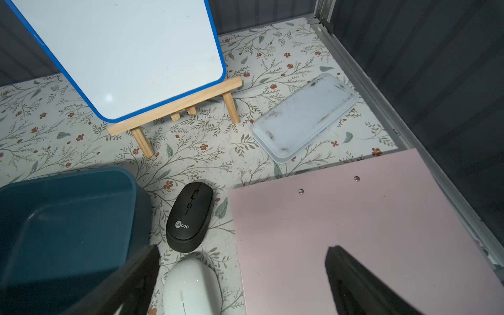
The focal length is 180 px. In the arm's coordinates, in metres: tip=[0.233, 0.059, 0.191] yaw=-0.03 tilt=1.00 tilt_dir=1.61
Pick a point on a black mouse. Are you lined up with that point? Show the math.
Black mouse: pixel (189, 215)
Going straight down, the gripper lands at: (257, 261)
Offset right in the picture ≈ -0.097 m
Offset up in the picture ≈ 0.053 m
Picture right, in the arm's axes = (cos(yaw), sin(yaw)) = (cos(-0.03), sin(-0.03)) = (1.000, -0.030)
Picture up, in the arm's axes = (-sin(yaw), cos(yaw)) = (0.030, 1.000)
Move = offset right * picture right + offset up * picture up = -0.097 * (1.000, -0.030) + 0.053 * (0.030, 1.000) = (-0.095, 0.056) m
New position = tip + move = (0.233, 0.059) + (-0.095, 0.056) = (0.138, 0.115) m
Length of the move = sqrt((-0.095)^2 + 0.056^2) = 0.110 m
Lined up (within 0.02 m)? 0.110 >= 0.02, so no
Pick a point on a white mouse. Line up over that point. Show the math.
White mouse: pixel (191, 294)
Going straight down, the gripper lands at: (257, 261)
Offset right in the picture ≈ -0.080 m
Offset up in the picture ≈ -0.034 m
Picture right, in the arm's axes = (cos(yaw), sin(yaw)) = (cos(-0.03), sin(-0.03)) = (1.000, -0.030)
Picture up, in the arm's axes = (-sin(yaw), cos(yaw)) = (0.030, 1.000)
Move = offset right * picture right + offset up * picture up = -0.080 * (1.000, -0.030) + (-0.034) * (0.030, 1.000) = (-0.081, -0.032) m
New position = tip + move = (0.233, 0.059) + (-0.081, -0.032) = (0.152, 0.027) m
Length of the move = sqrt((-0.081)^2 + (-0.032)^2) = 0.087 m
Lined up before the move (within 0.02 m)? 0.087 >= 0.02, so no
